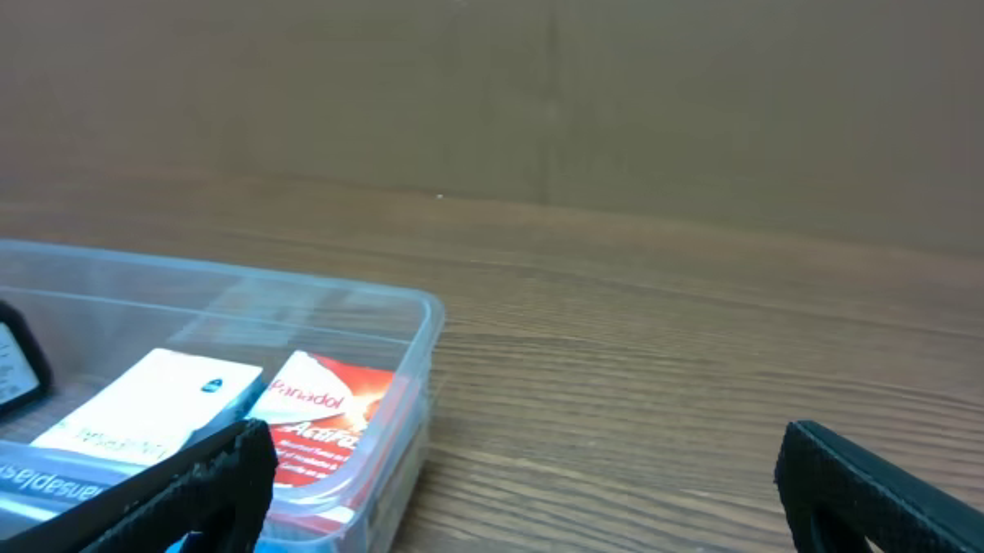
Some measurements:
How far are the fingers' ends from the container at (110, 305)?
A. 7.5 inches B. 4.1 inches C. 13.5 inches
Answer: C. 13.5 inches
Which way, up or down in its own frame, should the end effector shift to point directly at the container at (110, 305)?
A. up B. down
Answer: B. down
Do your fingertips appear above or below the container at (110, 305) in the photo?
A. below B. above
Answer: A. below
